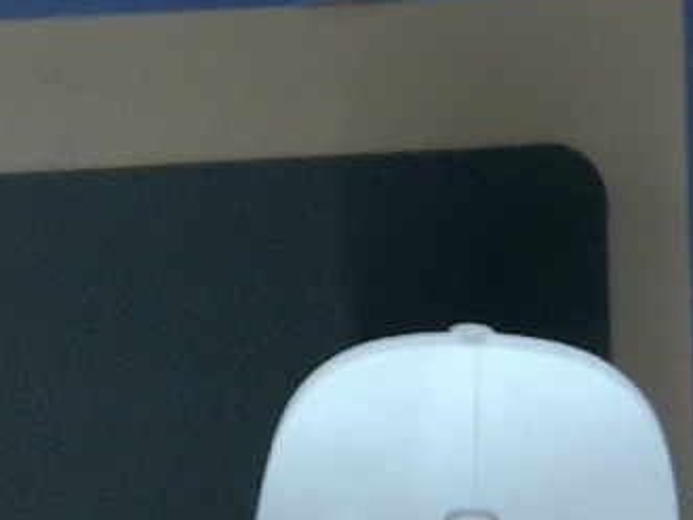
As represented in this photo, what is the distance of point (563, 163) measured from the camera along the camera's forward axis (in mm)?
184

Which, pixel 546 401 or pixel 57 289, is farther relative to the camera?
pixel 57 289

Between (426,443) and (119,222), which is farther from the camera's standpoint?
(119,222)

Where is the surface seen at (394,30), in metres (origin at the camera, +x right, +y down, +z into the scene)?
(0.009, -0.042, 0.180)

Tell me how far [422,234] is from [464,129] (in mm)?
21

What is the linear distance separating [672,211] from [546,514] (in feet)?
0.250

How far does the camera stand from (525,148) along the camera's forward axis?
0.601ft

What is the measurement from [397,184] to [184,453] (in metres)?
0.065

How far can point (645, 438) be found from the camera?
0.450 ft

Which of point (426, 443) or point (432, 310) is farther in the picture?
point (432, 310)

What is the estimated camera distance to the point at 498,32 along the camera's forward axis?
0.181 m

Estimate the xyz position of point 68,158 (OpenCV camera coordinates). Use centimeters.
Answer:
(-5.1, -1.9, 18.1)

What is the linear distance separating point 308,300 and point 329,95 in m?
0.038

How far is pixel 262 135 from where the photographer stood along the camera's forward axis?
182 millimetres

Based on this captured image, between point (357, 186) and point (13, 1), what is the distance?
7.0 centimetres

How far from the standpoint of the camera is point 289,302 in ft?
0.607

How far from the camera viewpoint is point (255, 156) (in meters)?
0.182

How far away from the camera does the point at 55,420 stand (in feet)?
0.611

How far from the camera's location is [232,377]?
18.6cm

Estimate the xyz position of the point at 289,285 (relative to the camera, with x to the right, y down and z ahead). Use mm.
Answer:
(-11, 5, 185)

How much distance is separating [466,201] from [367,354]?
5.6 centimetres
